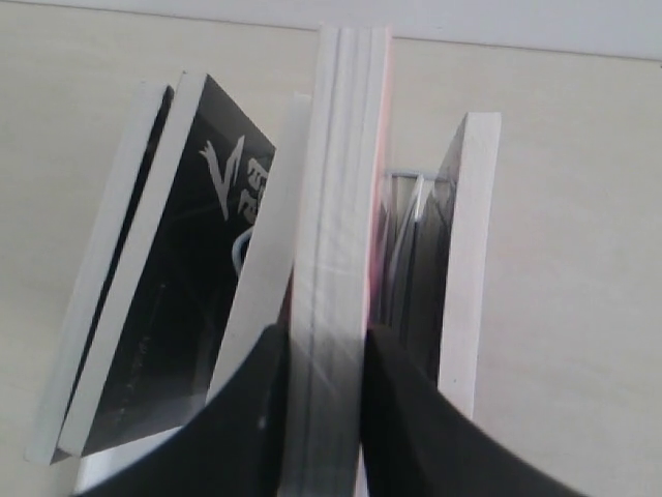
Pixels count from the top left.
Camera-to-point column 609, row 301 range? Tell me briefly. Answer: Approximately 34.7 centimeters.
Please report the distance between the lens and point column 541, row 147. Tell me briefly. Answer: 37.7 centimeters.
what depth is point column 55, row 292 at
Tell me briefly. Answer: About 42.0 centimeters from the camera.
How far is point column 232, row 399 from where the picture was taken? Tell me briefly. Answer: I'd say 7.7 centimeters.
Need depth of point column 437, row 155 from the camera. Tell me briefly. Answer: Maybe 38.9 centimeters.
